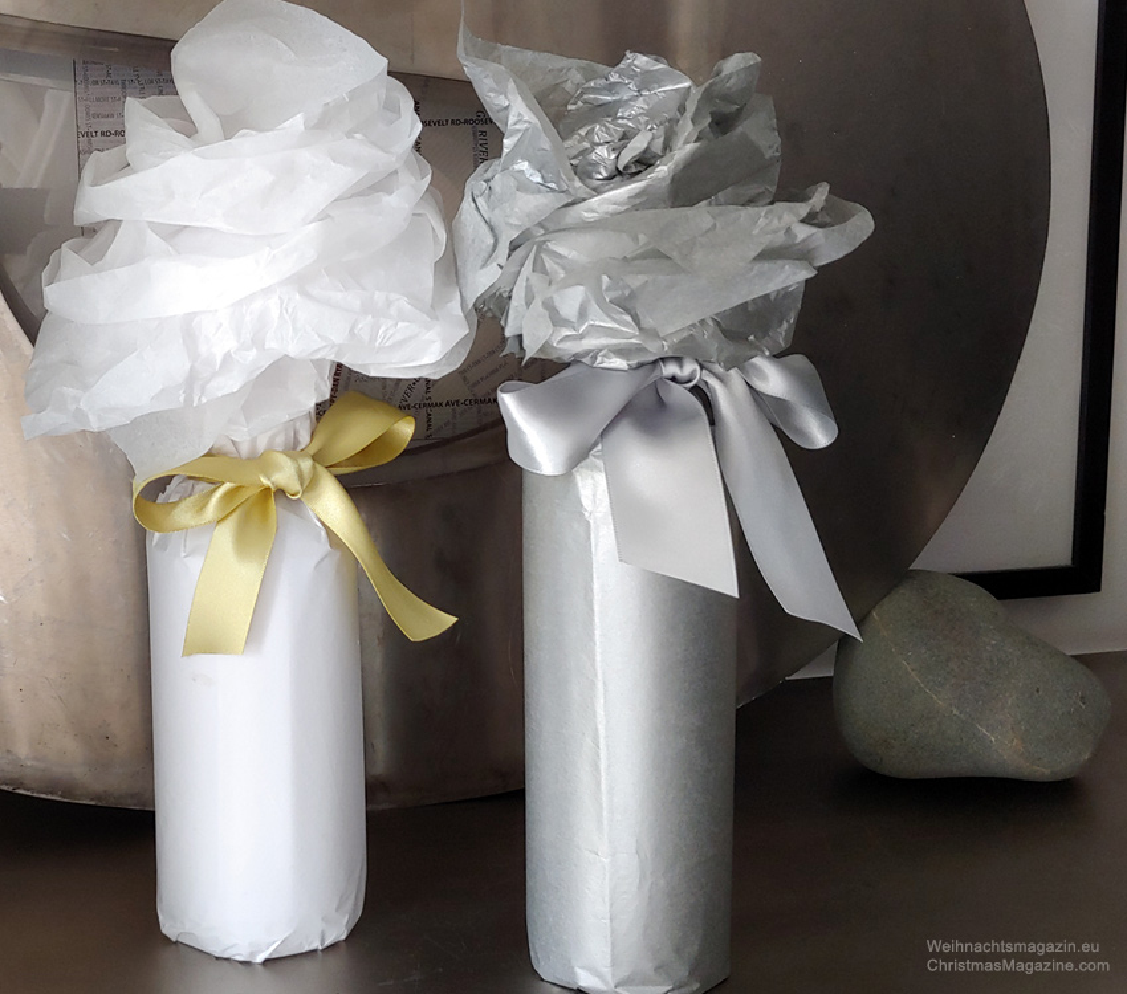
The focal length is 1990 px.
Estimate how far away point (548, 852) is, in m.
0.748
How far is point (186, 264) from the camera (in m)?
0.699
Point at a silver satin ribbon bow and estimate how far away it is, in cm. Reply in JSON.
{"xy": [692, 467], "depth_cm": 70.1}
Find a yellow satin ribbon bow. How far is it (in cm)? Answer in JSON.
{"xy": [257, 521], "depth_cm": 73.8}
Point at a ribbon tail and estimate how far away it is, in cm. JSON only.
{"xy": [773, 508], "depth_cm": 72.6}
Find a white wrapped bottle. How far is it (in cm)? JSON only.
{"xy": [259, 750], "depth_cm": 74.7}
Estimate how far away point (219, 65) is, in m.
0.724
